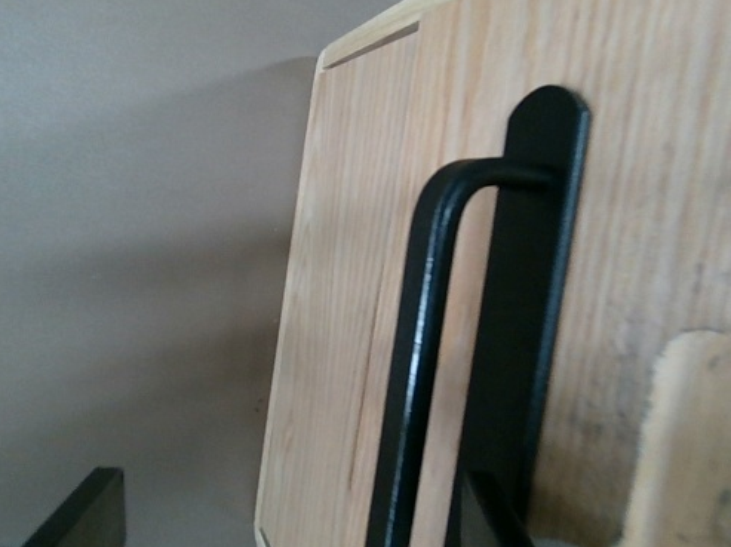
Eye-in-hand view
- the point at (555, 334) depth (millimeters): 155
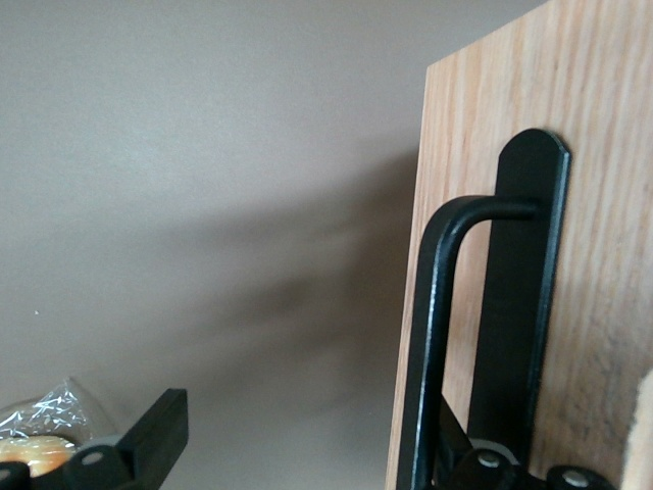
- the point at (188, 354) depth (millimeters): 368
